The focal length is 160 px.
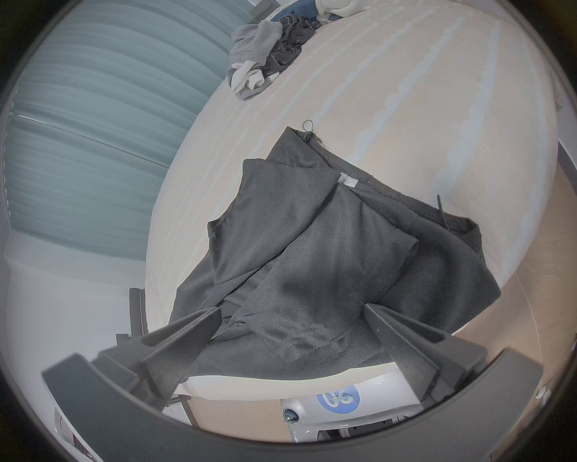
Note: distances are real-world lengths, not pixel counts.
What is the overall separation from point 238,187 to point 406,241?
0.727 feet

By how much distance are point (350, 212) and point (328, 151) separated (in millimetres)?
75

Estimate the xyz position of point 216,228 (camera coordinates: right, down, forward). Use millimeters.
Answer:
(-101, -3, 208)

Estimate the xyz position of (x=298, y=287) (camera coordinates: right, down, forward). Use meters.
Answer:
(0.009, 0.045, 0.121)

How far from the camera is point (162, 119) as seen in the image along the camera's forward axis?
0.950 m

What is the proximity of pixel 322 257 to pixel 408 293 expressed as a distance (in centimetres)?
6.4

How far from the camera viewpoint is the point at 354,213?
10.9cm

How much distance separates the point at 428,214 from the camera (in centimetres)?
8.2

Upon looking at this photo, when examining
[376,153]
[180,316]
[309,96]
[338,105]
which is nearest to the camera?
[376,153]

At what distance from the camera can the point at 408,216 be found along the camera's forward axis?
0.086 meters

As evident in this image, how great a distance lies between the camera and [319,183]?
4.78 inches

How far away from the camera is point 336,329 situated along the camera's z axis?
0.094 metres

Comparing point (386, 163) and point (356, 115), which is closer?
point (386, 163)

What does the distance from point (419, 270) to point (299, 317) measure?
0.291 ft

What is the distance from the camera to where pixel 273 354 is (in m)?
0.114

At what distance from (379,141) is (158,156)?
1.827 metres

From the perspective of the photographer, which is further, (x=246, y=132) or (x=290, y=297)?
(x=246, y=132)

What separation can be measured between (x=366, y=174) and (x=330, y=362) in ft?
0.482

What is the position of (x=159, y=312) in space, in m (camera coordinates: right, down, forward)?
(-0.494, 0.312, 0.448)

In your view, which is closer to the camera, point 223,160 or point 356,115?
point 356,115

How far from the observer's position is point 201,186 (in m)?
0.343

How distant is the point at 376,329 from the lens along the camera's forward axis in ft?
0.234

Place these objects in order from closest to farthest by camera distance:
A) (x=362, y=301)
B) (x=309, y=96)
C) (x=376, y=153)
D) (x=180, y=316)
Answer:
(x=362, y=301)
(x=376, y=153)
(x=309, y=96)
(x=180, y=316)
